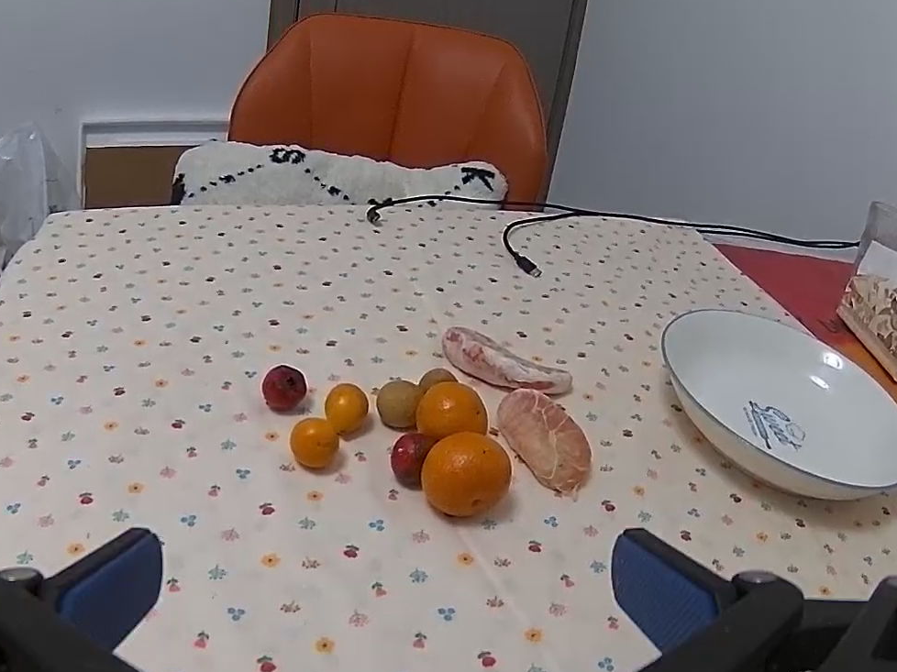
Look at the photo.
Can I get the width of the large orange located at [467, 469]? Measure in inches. around 1.7 inches
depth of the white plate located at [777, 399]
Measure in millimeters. around 450 millimeters
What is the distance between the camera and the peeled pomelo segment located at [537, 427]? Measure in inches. around 14.7 inches
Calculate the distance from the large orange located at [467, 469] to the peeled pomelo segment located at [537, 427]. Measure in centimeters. around 7.8 centimeters
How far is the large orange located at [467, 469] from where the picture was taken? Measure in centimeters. around 31.2 centimeters
